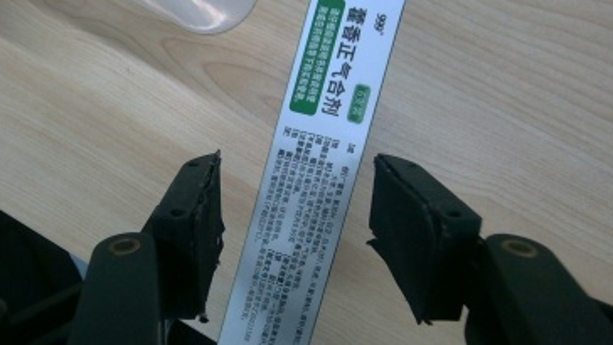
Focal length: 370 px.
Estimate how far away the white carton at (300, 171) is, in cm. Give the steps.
True span ≈ 2.7 cm
Edges: (267, 162), (353, 185)
Span in the image = √((353 − 267)² + (185 − 162)²) = 89 px
Depth = focal length × true span ÷ span in the image = 370 × 2.7 ÷ 89 = 11.2 cm
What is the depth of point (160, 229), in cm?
7.2
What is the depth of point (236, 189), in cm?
20.5
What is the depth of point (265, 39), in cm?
20.3
